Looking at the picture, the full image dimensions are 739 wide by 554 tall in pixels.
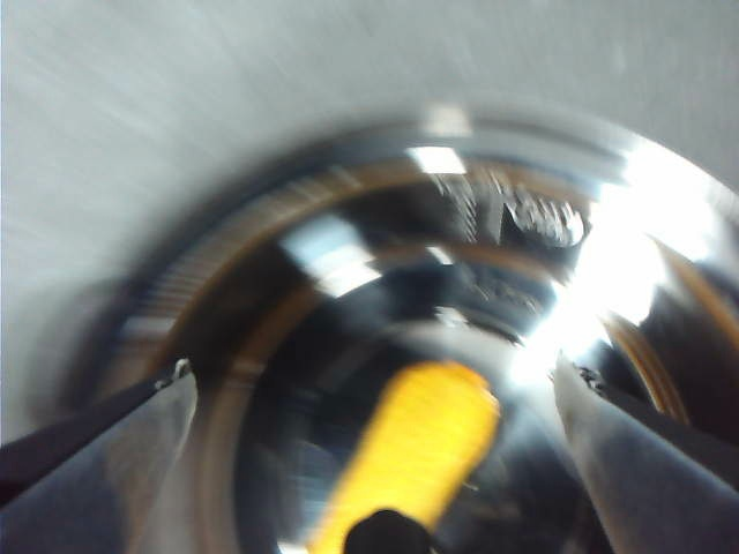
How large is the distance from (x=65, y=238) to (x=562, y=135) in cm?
32.1

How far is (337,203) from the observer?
0.650 feet

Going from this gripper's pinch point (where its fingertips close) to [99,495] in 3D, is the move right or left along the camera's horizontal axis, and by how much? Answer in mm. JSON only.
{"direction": "left", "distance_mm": 48}

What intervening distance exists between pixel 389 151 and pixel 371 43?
229mm

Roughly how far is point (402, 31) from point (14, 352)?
12.97 inches

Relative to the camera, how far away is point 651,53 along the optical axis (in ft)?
1.097

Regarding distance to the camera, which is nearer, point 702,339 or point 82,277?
point 702,339

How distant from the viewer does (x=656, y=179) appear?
0.156 m

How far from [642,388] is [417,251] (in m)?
0.107

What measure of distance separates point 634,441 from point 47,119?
1.430ft

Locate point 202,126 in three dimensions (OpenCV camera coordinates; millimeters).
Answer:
(-123, -104, 365)

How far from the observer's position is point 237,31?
394mm

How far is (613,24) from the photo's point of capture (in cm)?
34.7

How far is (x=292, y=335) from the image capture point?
9.35 inches

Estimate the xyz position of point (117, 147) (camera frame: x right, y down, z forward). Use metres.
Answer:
(-0.184, -0.090, 0.368)

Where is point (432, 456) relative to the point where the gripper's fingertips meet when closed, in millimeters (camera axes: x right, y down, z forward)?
(19, 38, 49)

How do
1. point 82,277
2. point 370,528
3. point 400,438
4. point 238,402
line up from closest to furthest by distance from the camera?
point 370,528
point 400,438
point 238,402
point 82,277

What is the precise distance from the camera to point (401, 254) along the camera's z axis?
0.238 meters

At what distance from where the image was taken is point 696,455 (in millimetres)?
88

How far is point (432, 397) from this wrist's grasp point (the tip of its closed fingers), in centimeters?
6.3

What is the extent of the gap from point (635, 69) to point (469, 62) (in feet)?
0.343

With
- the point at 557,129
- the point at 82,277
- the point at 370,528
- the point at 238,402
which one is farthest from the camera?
the point at 82,277

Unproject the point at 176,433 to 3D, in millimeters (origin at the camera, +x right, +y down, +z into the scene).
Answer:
(-45, 36, 117)

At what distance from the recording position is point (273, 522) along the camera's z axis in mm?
226

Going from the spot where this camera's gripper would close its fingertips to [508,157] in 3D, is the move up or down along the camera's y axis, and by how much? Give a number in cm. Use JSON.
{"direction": "up", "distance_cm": 6.5}

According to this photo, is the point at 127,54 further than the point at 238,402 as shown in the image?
Yes

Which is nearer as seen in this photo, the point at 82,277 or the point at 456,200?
the point at 456,200
